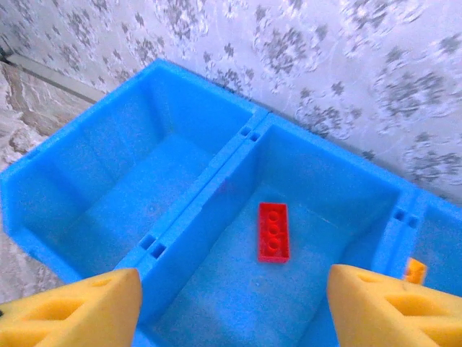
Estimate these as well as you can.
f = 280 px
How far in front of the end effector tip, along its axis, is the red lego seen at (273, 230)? Roughly 0.189 m.
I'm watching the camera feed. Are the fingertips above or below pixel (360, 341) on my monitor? The fingertips appear above pixel (360, 341) in the photo.
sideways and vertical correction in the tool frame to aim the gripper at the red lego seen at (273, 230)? Shift 0.046 m right and 0.120 m down.
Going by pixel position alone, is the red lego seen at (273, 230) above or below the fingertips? The red lego seen at (273, 230) appears above the fingertips in the frame.
